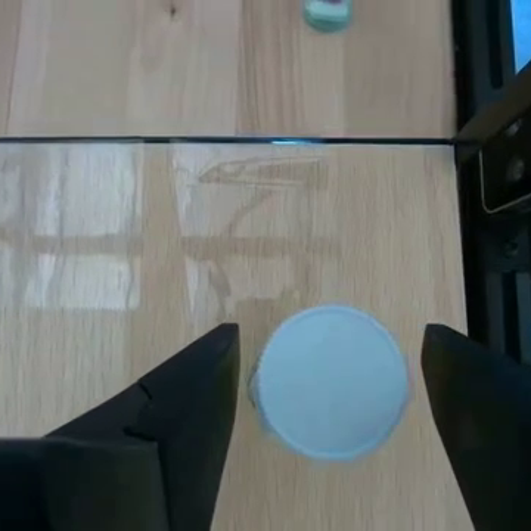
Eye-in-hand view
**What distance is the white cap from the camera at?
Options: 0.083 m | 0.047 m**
0.083 m

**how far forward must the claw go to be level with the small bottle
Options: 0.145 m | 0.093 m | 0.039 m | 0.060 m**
0.145 m

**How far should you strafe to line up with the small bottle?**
Right by 0.010 m.

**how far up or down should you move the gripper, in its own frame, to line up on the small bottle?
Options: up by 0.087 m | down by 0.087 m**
up by 0.087 m

